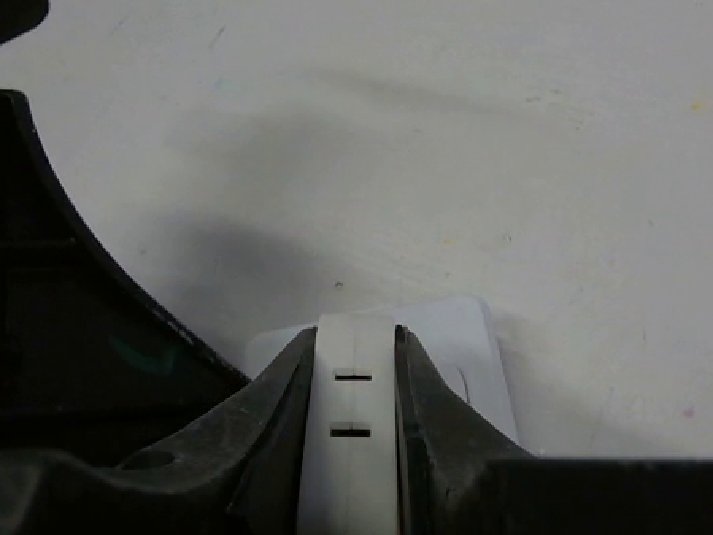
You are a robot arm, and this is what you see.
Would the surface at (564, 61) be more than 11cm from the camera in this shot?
yes
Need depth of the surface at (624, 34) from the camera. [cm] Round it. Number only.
25
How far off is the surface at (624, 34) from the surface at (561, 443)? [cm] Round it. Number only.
17
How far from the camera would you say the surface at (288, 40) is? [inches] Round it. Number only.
12
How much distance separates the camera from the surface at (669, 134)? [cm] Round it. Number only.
22
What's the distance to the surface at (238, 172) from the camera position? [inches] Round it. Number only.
10
